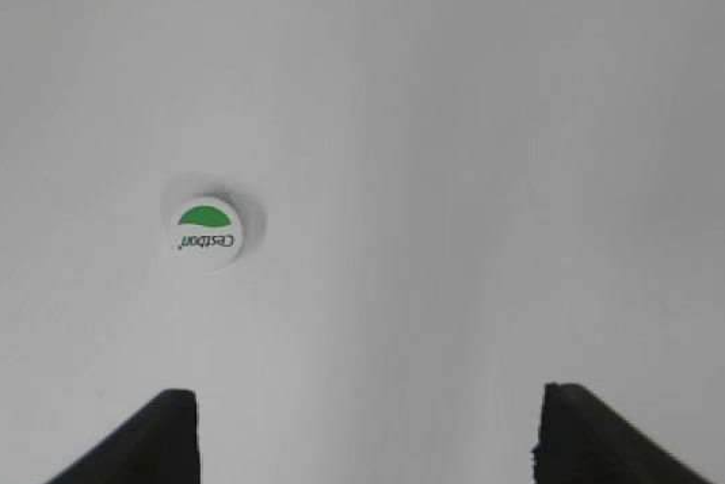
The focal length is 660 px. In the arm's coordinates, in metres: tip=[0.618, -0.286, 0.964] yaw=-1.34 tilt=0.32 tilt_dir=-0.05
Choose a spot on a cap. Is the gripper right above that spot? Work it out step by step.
Cap: at (203, 232)
Going straight down, the gripper lands at: (329, 307)
Offset right in the picture ≈ -0.053 m
Offset up in the picture ≈ 0.034 m
Picture right, in the arm's axes = (cos(yaw), sin(yaw)) = (cos(-1.34), sin(-1.34)) = (0.229, -0.973)
Picture up, in the arm's axes = (-sin(yaw), cos(yaw)) = (0.973, 0.229)
Move = offset right * picture right + offset up * picture up = -0.053 * (0.229, -0.973) + 0.034 * (0.973, 0.229) = (0.021, 0.059) m
Target = tip + move = (0.618, -0.286) + (0.021, 0.059) = (0.639, -0.227) m
Distance to move = sqrt(0.021^2 + 0.059^2) = 0.063 m
Lined up (within 0.02 m)? 0.063 >= 0.02, so no
